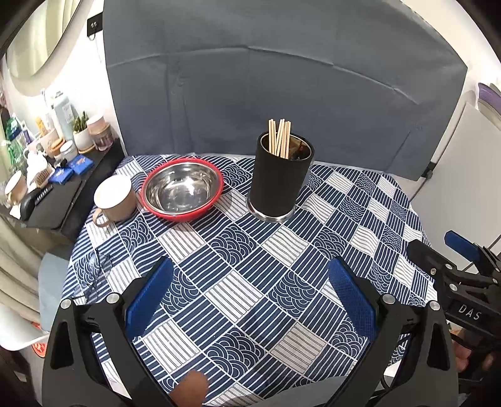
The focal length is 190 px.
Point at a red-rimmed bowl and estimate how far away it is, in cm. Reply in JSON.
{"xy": [183, 189], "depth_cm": 43.0}
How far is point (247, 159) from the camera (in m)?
0.558
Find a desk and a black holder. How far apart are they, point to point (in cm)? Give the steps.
Desk: at (237, 281), depth ≈ 32.3 cm
Black holder: at (279, 181), depth ≈ 34.4 cm
Gap across the image ≈ 19.4 cm
Depth gap = 34.4 − 32.3 = 2.1 cm
Distance = √(gap across the image² + depth gap²) = √(19.4² + 2.1²) = 19.5 cm
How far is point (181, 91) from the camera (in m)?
0.401
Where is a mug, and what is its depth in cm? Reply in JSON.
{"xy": [114, 199], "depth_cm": 33.1}
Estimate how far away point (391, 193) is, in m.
0.545
